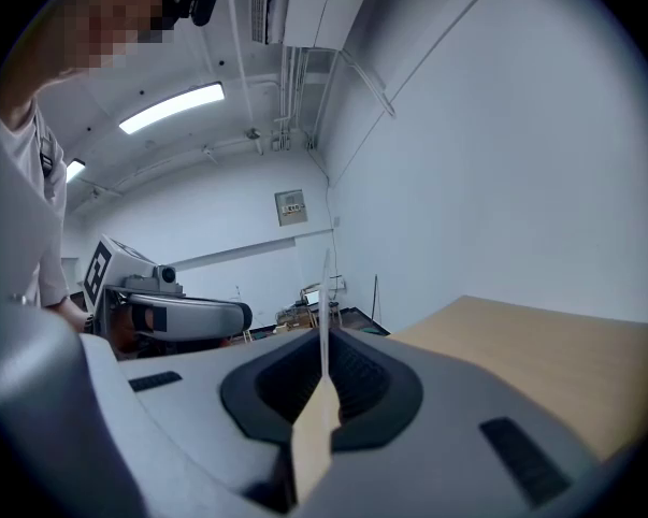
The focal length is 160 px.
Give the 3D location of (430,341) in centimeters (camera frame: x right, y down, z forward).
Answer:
(40.2, 31.6, 51.9)

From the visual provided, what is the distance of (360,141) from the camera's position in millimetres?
1336

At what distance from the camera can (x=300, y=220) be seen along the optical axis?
8.273ft

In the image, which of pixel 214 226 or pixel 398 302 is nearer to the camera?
pixel 398 302

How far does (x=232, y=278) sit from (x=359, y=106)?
9.316ft

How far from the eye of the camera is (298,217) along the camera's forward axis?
8.246ft

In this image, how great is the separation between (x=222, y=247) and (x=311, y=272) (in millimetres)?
1474

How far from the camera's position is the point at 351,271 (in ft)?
7.990

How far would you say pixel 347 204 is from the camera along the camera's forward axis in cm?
201.8

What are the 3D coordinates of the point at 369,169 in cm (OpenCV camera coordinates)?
(42.3, -83.6, 136.2)

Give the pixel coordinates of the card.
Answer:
(326, 303)

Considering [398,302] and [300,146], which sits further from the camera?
[300,146]

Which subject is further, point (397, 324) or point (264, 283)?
point (264, 283)

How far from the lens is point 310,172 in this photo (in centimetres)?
250.5

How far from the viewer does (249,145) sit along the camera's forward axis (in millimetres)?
2172

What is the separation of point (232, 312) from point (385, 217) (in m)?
1.431

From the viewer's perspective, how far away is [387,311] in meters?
1.661

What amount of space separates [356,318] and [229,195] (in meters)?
2.837
